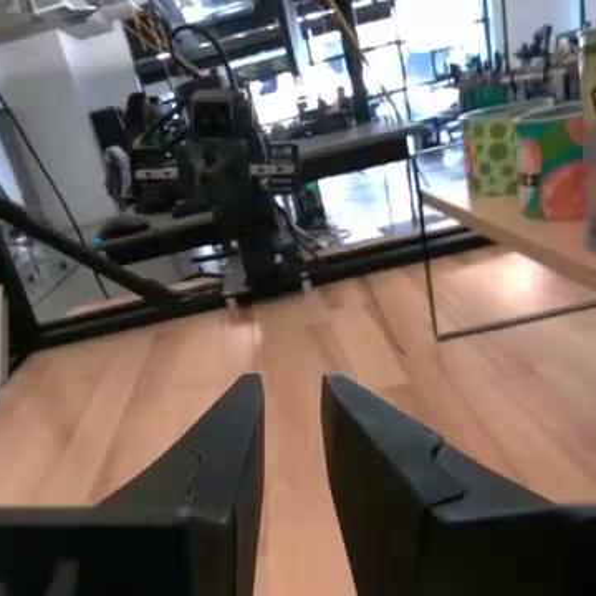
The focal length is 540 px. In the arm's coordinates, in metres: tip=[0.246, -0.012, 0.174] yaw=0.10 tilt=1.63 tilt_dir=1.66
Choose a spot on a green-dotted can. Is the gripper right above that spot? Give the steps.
Green-dotted can: at (489, 133)
Spot straight below the gripper: below the picture
Offset right in the picture: about 0.169 m
Offset up in the picture: about 0.306 m
Picture right, in the arm's axes = (cos(yaw), sin(yaw)) = (cos(0.10), sin(0.10)) = (0.995, 0.100)
Picture up, in the arm's axes = (-sin(yaw), cos(yaw)) = (-0.100, 0.995)
Move = offset right * picture right + offset up * picture up = 0.169 * (0.995, 0.100) + 0.306 * (-0.100, 0.995) = (0.138, 0.321) m
Target = tip + move = (0.246, -0.012) + (0.138, 0.321) = (0.384, 0.309) m
Length of the move = sqrt(0.138^2 + 0.321^2) = 0.349 m
Lined up (within 0.02 m)? 0.349 >= 0.02, so no
